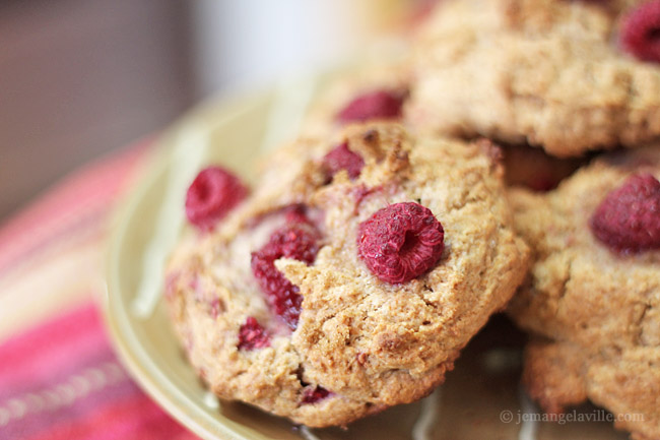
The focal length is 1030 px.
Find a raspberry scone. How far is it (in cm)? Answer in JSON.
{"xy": [348, 272], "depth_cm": 22.9}
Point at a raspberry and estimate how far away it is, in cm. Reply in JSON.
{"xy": [274, 278], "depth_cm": 23.5}
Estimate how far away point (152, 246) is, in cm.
30.5
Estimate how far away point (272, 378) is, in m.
0.227
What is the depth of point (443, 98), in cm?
26.5
